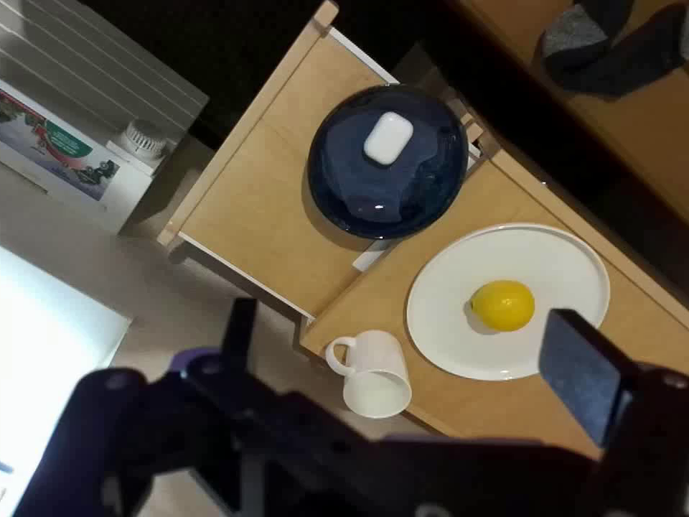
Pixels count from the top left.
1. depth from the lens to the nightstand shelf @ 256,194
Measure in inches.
27.9 in.
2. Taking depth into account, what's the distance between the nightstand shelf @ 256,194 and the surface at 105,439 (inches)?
25.1 in.
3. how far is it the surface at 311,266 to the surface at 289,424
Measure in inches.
27.0 in.
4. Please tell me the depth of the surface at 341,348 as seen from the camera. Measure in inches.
31.8 in.
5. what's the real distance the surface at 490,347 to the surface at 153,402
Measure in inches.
29.3 in.
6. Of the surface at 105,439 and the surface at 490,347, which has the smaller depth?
The surface at 105,439.
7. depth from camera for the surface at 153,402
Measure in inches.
4.2 in.
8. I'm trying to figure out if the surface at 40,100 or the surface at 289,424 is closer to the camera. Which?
The surface at 289,424.
